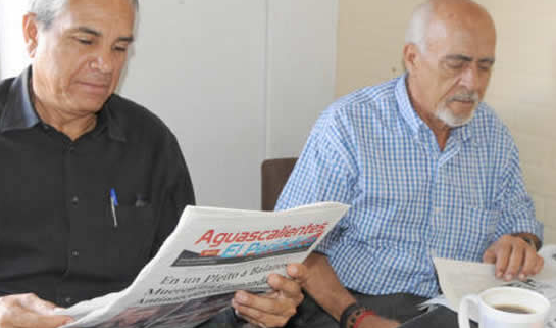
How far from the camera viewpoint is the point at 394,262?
6.44ft

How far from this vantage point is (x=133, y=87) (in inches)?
87.0

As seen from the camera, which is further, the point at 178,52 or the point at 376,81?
the point at 376,81

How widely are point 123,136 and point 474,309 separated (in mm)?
829

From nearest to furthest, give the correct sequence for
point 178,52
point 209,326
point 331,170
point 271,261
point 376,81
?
point 271,261 → point 209,326 → point 331,170 → point 178,52 → point 376,81

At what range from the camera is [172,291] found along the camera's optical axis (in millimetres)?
1242

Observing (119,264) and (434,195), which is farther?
(434,195)

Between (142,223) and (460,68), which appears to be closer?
(142,223)

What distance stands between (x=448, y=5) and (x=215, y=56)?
745 mm

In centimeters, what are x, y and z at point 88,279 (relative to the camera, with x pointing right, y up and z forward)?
(-40, -24, 162)

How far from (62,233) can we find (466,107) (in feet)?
3.52

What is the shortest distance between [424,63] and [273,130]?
72 centimetres

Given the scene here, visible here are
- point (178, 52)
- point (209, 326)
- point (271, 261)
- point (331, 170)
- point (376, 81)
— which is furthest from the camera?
point (376, 81)

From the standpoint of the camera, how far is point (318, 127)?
2040 millimetres

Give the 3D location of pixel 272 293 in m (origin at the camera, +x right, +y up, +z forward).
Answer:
(-0.01, -0.26, 1.50)

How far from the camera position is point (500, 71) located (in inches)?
94.3

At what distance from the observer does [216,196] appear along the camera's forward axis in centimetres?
249

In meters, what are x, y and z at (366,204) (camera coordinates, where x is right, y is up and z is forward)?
(0.23, -0.11, 1.97)

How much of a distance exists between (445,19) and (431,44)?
0.24 ft

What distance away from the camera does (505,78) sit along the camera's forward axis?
2.39 metres

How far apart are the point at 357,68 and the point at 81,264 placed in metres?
1.46

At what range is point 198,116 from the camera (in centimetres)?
238

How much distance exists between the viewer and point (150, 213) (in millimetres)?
1700
